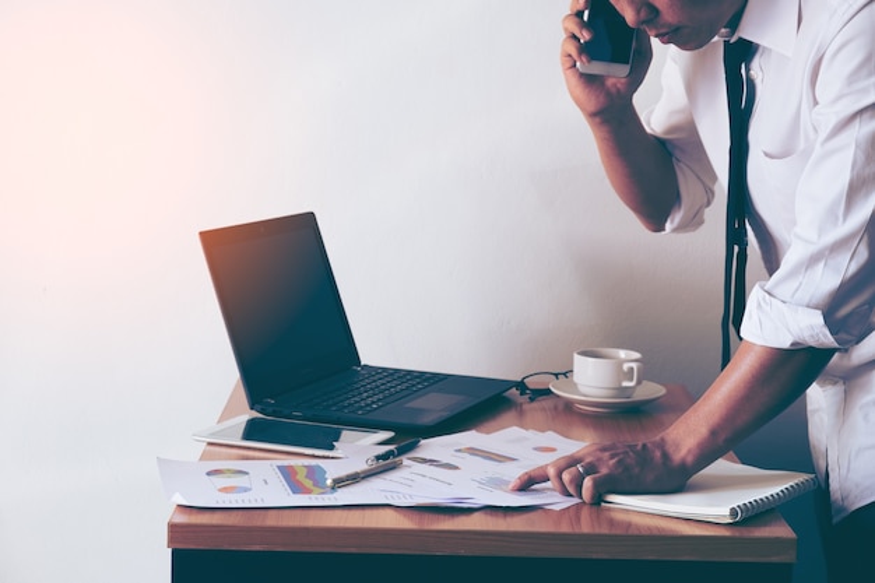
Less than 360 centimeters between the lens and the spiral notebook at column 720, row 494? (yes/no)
yes
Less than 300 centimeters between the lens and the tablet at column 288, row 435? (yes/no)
yes
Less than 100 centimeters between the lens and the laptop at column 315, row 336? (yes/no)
no
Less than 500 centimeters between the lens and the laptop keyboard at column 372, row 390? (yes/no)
yes
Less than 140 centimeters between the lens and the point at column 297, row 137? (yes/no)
no
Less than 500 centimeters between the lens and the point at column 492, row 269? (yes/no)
yes
